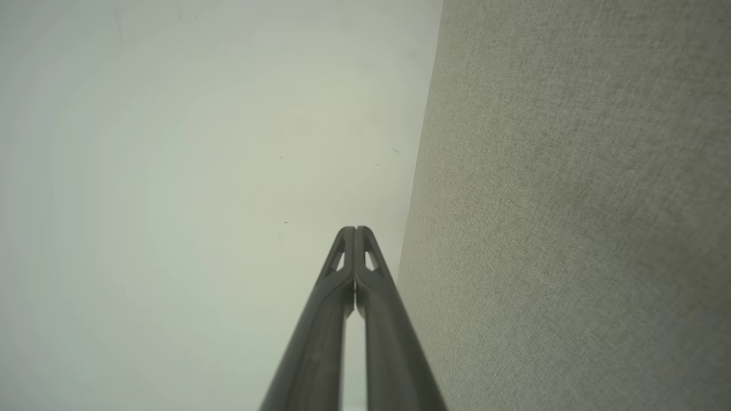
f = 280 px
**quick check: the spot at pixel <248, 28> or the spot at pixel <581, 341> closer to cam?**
spot at pixel <581, 341>

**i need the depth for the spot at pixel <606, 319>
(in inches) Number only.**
4.9

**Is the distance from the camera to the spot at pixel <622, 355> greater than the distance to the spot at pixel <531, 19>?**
no

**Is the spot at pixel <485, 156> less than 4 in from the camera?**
no

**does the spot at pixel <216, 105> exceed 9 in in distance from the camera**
yes

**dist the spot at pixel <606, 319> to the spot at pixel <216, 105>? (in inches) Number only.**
24.2

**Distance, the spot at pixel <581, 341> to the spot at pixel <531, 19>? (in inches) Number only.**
7.4

